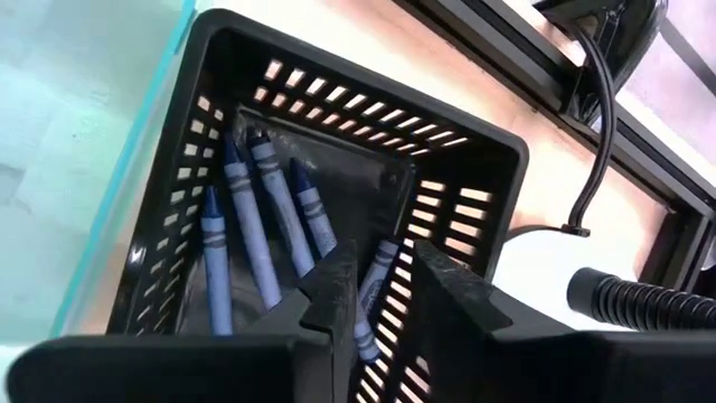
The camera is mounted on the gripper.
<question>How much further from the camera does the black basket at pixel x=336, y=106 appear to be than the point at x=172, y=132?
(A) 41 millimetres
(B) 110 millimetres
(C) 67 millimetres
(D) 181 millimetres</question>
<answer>(A)</answer>
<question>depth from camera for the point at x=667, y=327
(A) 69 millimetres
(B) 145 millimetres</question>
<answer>(B)</answer>
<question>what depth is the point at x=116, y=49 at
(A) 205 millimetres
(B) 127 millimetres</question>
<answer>(B)</answer>
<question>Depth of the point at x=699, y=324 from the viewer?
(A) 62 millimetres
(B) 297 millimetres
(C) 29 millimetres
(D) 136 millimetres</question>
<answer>(D)</answer>
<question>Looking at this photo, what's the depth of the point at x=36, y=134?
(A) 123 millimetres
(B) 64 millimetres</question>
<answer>(A)</answer>
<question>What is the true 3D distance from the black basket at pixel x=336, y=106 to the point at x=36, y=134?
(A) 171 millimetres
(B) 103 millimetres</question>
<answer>(B)</answer>
